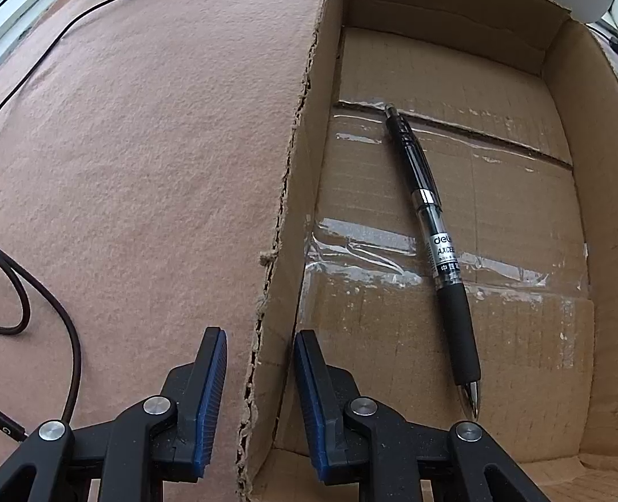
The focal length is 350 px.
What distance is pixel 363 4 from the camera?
18.6 cm

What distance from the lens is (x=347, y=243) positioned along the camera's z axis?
0.151 m

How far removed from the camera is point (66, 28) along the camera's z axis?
0.210 metres

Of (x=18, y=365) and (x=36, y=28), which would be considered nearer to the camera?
(x=18, y=365)

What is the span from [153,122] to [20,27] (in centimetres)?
26.9

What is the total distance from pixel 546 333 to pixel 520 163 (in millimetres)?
94

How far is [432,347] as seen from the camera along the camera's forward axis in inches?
5.35

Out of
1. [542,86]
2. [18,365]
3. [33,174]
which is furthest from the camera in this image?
[542,86]

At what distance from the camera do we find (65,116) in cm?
17.7

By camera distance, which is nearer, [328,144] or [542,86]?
[328,144]

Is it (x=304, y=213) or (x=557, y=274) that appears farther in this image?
(x=557, y=274)

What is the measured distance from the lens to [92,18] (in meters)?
0.218

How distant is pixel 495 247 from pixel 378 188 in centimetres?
6.4

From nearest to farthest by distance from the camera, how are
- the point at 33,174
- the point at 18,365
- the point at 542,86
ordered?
the point at 18,365 < the point at 33,174 < the point at 542,86

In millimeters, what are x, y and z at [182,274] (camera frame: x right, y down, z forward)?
(-55, 11, 147)

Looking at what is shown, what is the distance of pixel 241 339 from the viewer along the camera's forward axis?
0.139m

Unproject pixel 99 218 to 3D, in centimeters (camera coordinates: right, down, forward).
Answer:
(-10.4, -1.6, 15.4)

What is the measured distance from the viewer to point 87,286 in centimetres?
14.2

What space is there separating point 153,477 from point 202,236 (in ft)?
0.364

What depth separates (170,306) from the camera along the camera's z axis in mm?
142

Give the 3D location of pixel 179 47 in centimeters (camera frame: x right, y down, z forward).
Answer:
(-8.3, -13.8, 19.8)

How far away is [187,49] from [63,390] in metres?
0.216
